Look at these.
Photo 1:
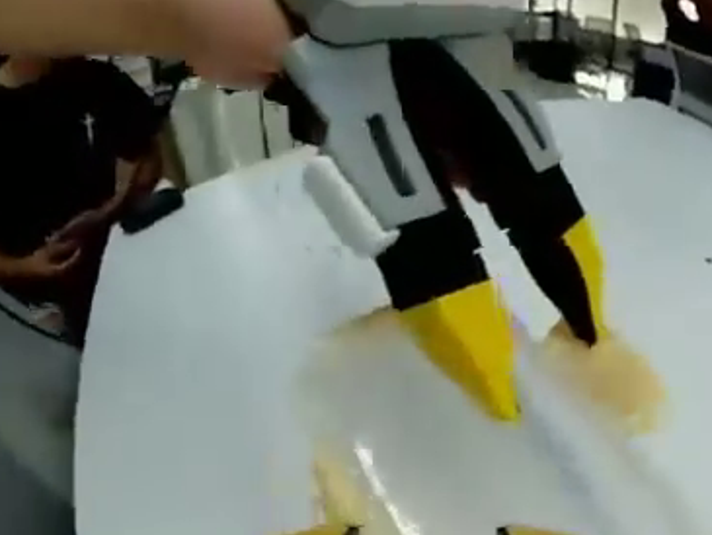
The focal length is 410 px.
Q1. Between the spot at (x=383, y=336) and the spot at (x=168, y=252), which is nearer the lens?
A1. The spot at (x=383, y=336).

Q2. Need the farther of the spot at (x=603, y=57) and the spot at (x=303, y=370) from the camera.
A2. The spot at (x=603, y=57).

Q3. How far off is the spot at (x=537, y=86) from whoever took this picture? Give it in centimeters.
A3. 391.6 centimetres.

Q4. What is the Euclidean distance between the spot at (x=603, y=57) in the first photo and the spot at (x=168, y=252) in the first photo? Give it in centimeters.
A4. 553.9 centimetres.

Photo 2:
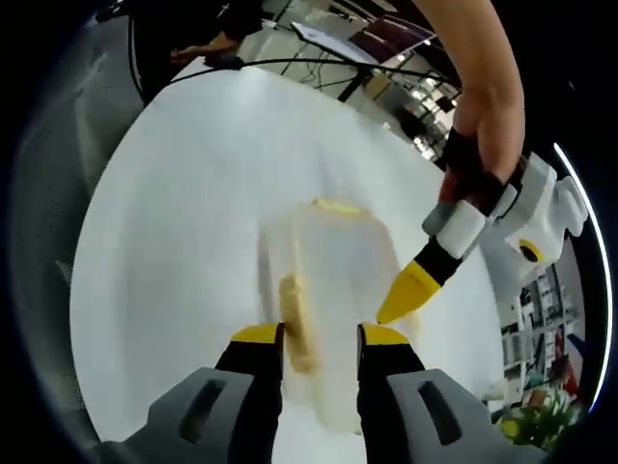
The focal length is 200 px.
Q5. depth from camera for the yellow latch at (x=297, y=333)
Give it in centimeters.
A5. 11.5 centimetres.

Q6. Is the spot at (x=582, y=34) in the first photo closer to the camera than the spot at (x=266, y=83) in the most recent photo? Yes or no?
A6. No.

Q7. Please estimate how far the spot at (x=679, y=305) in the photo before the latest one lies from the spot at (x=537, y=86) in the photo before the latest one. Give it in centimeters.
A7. 450.4 centimetres.

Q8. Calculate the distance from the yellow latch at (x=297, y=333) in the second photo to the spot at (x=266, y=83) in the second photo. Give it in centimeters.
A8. 48.3 centimetres.

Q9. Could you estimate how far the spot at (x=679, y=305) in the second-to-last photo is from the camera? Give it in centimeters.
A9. 26.2 centimetres.

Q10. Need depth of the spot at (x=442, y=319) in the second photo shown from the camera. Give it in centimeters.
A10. 30.6 centimetres.

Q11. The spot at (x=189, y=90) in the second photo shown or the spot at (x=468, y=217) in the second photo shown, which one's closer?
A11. The spot at (x=468, y=217) in the second photo shown.

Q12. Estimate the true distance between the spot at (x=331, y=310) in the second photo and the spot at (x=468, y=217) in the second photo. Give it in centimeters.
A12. 15.8 centimetres.

